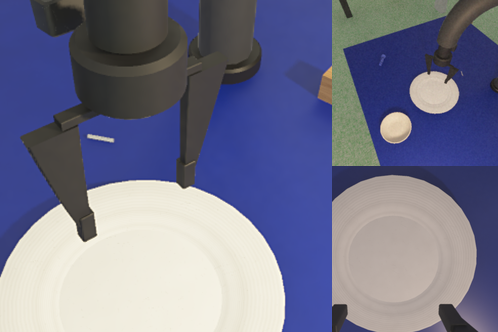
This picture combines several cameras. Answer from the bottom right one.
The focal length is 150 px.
Operator: The plate: nearer than 200 mm to the end effector's fingertips? Yes or no?
Robot: Yes
